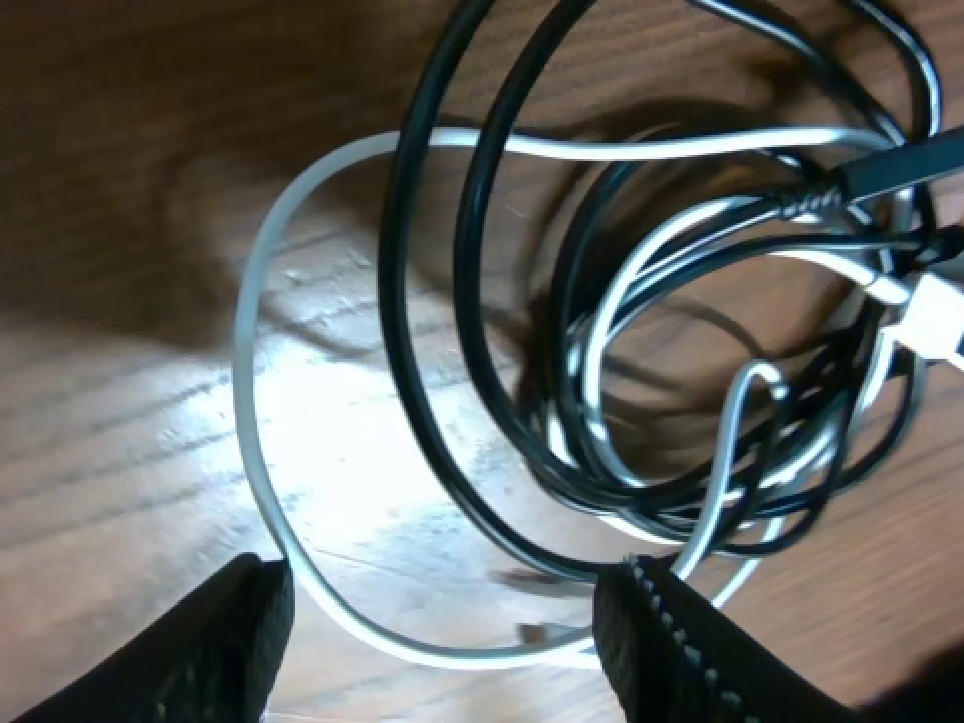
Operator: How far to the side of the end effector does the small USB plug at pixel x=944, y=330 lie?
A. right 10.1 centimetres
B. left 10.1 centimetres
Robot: A
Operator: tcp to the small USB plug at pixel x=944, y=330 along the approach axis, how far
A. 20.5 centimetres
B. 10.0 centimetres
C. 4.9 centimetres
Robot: C
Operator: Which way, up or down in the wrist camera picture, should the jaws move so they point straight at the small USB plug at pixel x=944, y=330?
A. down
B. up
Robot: B
